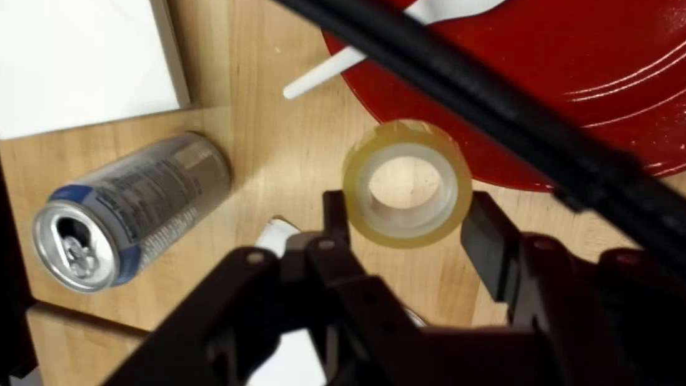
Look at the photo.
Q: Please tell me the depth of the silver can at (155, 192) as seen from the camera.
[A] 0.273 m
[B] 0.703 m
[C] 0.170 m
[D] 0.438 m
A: A
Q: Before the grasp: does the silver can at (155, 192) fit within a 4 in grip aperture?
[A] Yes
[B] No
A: A
